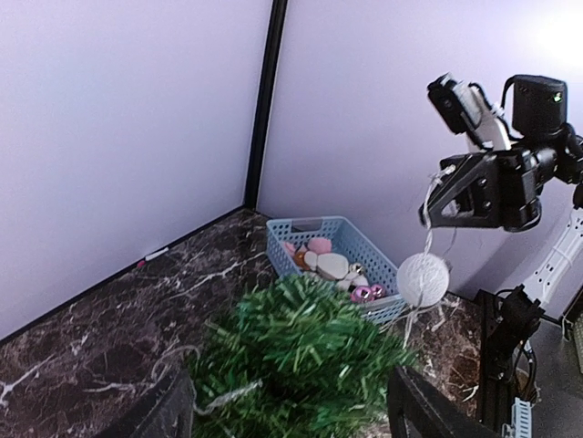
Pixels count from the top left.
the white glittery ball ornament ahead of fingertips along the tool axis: 5.8 in
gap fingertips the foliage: 3.2 in
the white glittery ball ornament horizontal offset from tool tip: 4.6 in to the right
